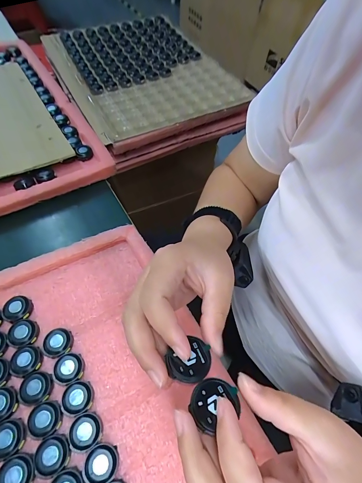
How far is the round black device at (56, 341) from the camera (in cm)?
28.9
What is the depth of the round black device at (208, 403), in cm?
15.7
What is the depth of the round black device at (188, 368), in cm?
17.1
